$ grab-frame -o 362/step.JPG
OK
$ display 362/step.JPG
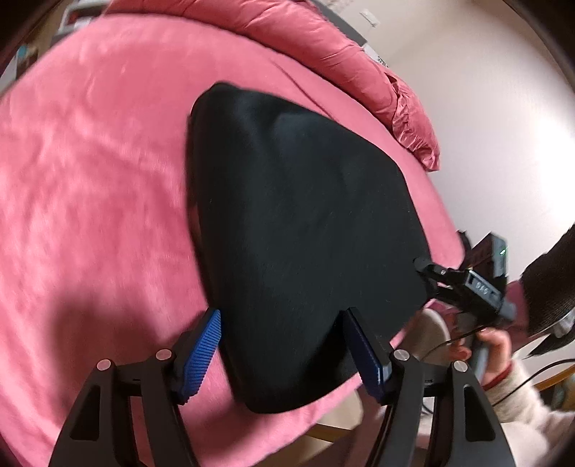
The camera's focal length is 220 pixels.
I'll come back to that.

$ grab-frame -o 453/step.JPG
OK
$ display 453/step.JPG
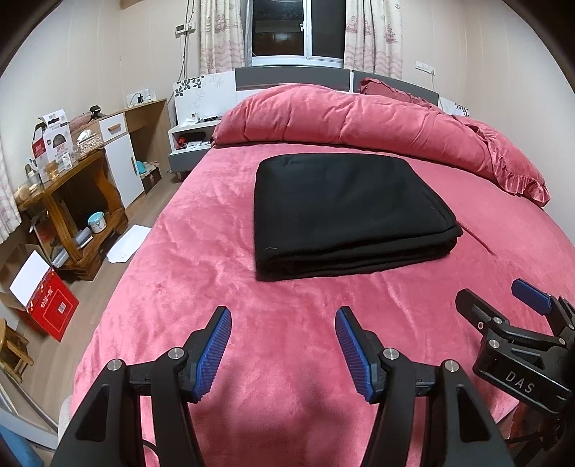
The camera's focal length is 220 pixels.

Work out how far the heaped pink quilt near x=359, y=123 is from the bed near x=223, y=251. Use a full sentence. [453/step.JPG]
Between the heaped pink quilt near x=359, y=123 and the bed near x=223, y=251, the distance is 61 centimeters.
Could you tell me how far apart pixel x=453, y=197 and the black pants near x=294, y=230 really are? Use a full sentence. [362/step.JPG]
Pixel x=453, y=197 and the black pants near x=294, y=230 are 195 centimeters apart.
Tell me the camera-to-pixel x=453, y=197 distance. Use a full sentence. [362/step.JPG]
The range from the camera to pixel x=453, y=197 is 141 centimeters.
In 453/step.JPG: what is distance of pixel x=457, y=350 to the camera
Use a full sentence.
The distance from the camera to pixel x=457, y=350 is 18 centimeters.
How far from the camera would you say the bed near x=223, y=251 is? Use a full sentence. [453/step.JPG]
The distance between the lens and the bed near x=223, y=251 is 31 centimeters.
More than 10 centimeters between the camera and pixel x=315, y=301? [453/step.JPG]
yes
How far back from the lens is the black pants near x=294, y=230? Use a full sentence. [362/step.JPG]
The black pants near x=294, y=230 lies at roughly 14 centimeters from the camera.
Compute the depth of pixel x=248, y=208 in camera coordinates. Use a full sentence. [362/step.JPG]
Looking through the camera, pixel x=248, y=208 is about 13 centimeters away.
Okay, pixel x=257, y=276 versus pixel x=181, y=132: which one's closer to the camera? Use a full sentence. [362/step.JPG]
Of pixel x=257, y=276 and pixel x=181, y=132, the shallower in depth is pixel x=257, y=276.
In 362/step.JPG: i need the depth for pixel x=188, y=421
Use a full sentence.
Relative to the camera, pixel x=188, y=421 sits at a depth of 9 centimeters.
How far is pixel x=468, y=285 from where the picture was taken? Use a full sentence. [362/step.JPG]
Along the camera's viewing axis, pixel x=468, y=285 is 17 centimeters out.
